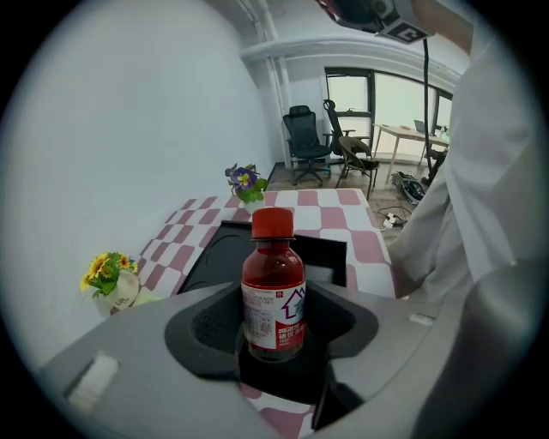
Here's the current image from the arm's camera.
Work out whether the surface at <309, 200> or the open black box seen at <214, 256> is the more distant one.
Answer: the surface at <309, 200>
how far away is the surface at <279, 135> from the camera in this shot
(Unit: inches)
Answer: about 91.9 in
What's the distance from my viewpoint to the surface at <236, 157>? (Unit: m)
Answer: about 1.192 m
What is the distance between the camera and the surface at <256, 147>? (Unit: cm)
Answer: about 169.1 cm
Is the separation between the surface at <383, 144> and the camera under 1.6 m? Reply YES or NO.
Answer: NO
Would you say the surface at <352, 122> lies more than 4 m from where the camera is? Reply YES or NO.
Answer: NO
